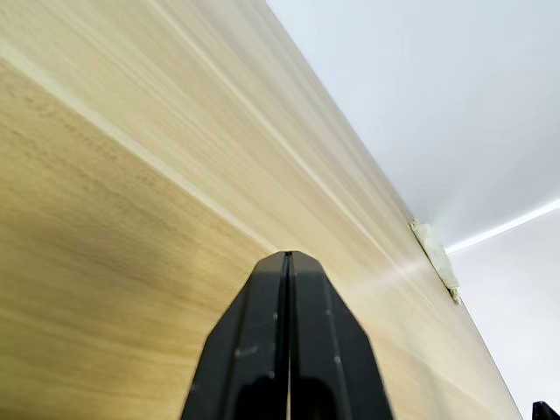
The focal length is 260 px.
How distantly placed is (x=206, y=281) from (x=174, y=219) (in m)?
0.03

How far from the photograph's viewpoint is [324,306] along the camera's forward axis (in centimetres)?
6.4

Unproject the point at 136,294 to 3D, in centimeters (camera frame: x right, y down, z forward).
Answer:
(-4.9, 2.2, 8.8)

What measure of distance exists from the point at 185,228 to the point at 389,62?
0.64 meters

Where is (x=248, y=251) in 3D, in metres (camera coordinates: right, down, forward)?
(-0.019, 0.012, 0.136)

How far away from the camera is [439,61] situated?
56.3cm

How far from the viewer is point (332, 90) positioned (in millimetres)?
613

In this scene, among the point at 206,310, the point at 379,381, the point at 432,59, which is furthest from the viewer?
the point at 432,59

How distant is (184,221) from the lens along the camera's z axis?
0.11m

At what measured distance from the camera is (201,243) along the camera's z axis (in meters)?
0.12

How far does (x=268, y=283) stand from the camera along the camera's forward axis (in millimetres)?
73

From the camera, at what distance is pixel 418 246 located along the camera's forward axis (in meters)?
0.59

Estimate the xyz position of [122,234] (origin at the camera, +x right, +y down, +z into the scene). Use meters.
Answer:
(-0.055, 0.002, 0.091)

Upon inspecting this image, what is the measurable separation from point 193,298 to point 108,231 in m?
0.04

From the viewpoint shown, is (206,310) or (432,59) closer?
(206,310)

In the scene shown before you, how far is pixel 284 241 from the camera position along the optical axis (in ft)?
0.56

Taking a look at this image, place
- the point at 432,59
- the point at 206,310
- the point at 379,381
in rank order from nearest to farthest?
1. the point at 379,381
2. the point at 206,310
3. the point at 432,59

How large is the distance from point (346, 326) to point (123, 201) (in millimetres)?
87

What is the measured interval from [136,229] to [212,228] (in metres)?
0.03

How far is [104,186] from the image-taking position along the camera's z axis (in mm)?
92

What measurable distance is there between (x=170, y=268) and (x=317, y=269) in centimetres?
5.7

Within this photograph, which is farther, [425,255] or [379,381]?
[425,255]

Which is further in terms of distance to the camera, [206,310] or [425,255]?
[425,255]
